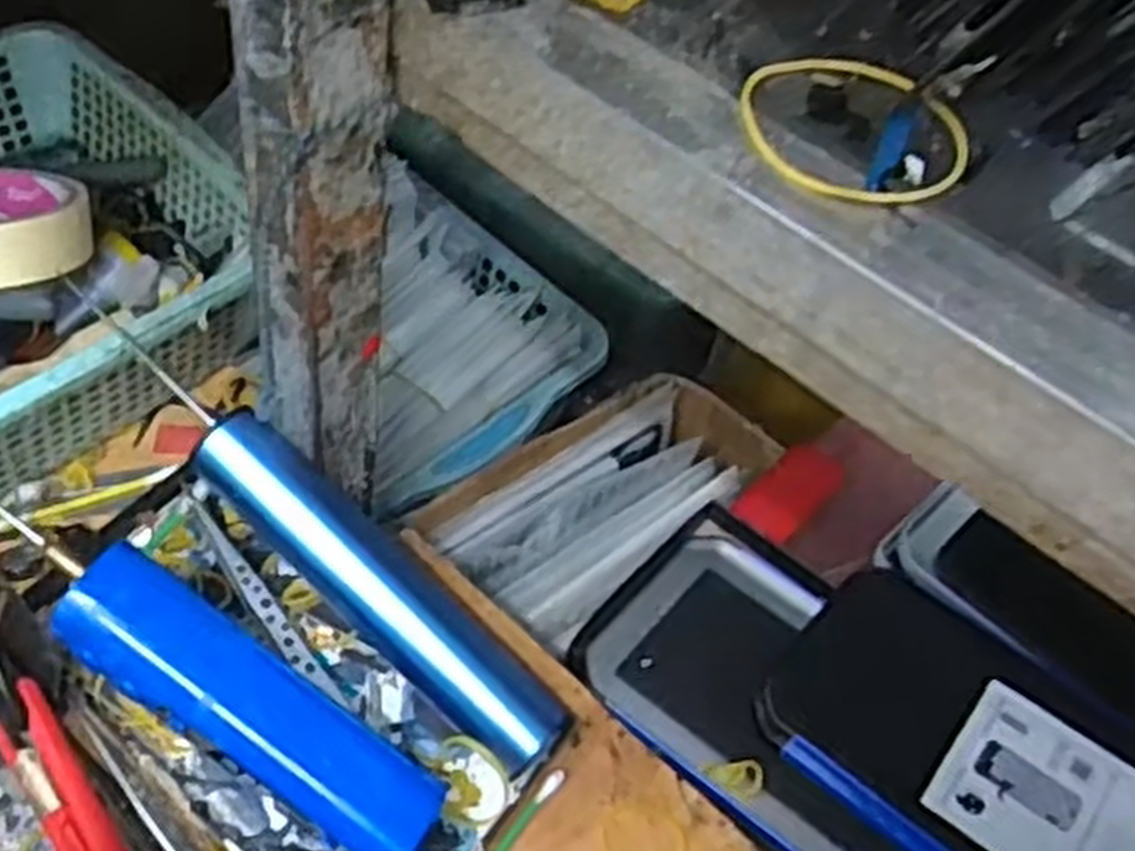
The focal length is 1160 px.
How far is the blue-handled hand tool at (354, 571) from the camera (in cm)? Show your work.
Edge pixels: (205, 419), (551, 752)
Physical span across the line of sight: about 17.0 cm
Span in the image = sqrt((551 - 205)^2 + (752 - 419)^2) = 480 px
Distance from the camera = focal length * physical span / span in the image = 1160 * 17.0 / 480 = 41.1 cm
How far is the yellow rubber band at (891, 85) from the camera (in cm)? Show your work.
Edge pixels: (736, 108), (971, 156)
Physical span across the line of sight: about 5.4 cm
Span in the image = sqrt((971 - 736)^2 + (156 - 108)^2) = 240 px
Distance from the camera = focal length * physical span / span in the image = 1160 * 5.4 / 240 = 26.1 cm
